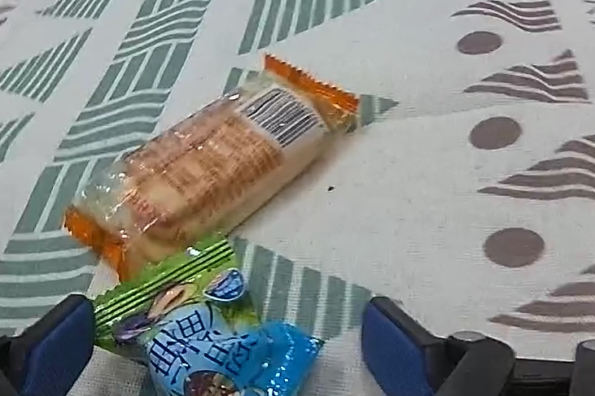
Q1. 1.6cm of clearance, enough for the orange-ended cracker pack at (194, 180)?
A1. No

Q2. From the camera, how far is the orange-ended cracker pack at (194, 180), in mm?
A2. About 192mm.

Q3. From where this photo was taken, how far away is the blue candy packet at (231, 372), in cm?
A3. Its depth is about 14.3cm.

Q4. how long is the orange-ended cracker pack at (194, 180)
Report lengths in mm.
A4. Probably 101mm.

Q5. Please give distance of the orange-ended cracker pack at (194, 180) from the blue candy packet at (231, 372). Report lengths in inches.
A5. Around 2.7in.

